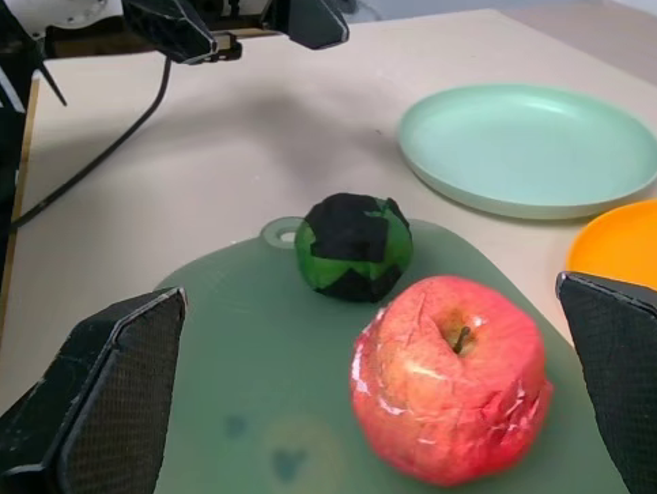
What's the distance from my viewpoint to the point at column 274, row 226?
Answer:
14.7 in.
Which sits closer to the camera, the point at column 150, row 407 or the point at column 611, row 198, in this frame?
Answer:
The point at column 150, row 407.
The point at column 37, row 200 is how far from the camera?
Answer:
16.1 in.
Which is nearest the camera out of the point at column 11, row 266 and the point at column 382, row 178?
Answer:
The point at column 11, row 266.
